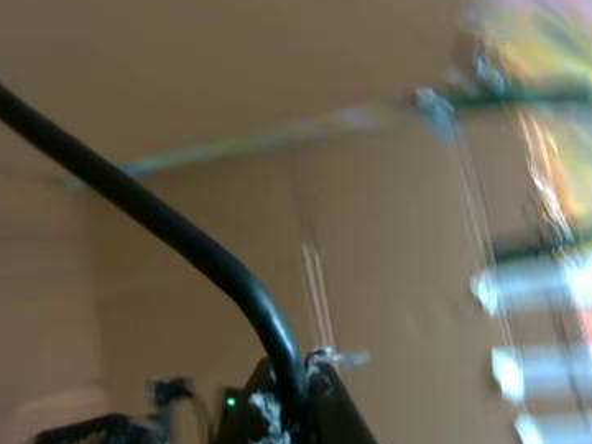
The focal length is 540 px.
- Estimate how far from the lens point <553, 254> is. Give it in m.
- 0.90 metres from the camera.
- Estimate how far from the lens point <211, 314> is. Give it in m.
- 1.01 metres from the camera.
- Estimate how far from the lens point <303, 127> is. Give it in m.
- 1.02 metres from the camera.
